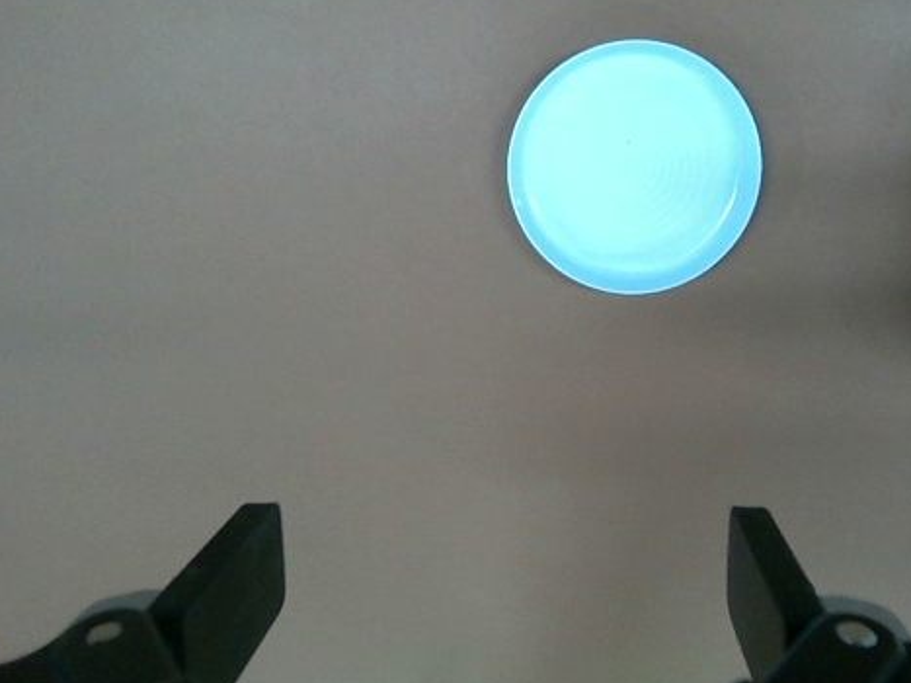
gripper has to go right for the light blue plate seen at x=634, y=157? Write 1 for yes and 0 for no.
1
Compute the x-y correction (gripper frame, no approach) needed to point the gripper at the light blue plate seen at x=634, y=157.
right: 0.071 m, then up: 0.107 m
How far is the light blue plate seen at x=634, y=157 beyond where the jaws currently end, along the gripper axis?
about 0.414 m
